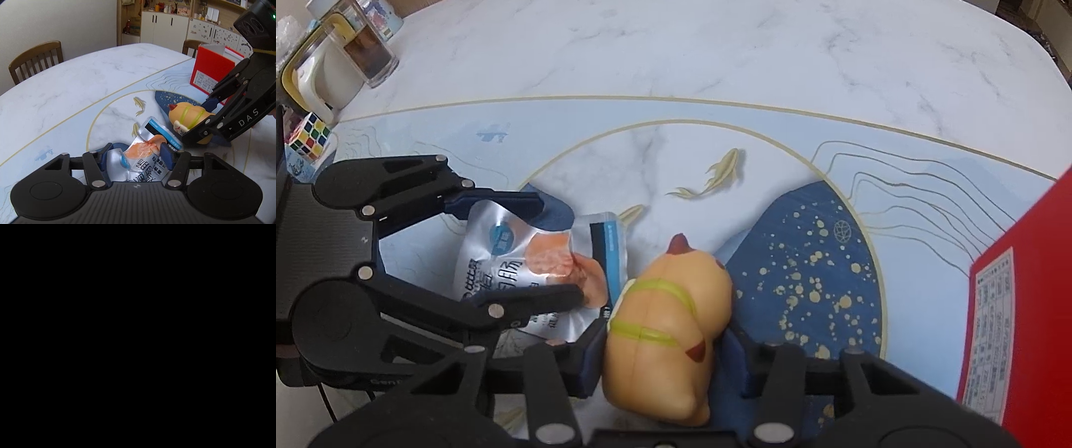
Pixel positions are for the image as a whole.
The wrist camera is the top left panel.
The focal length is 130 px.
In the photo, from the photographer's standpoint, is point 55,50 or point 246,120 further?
point 55,50

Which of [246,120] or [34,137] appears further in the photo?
[34,137]

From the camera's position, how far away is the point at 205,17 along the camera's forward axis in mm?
1412

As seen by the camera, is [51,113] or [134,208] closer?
[134,208]

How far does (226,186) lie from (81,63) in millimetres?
463

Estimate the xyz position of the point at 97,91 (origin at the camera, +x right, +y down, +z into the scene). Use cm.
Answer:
(-8.5, -5.2, 26.9)

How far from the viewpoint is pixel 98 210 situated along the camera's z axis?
3.9 centimetres

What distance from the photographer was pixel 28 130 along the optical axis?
18.0 centimetres

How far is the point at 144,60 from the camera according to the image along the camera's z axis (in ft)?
1.360

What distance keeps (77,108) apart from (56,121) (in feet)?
0.158

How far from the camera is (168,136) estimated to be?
16.3 cm

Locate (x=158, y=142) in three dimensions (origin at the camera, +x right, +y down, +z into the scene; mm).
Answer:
(27, 33, 159)

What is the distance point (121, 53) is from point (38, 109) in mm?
363

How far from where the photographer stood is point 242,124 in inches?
3.21

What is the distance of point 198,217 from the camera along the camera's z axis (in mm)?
34

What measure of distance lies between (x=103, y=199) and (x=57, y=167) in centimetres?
5.4

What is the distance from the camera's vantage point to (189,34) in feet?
5.315
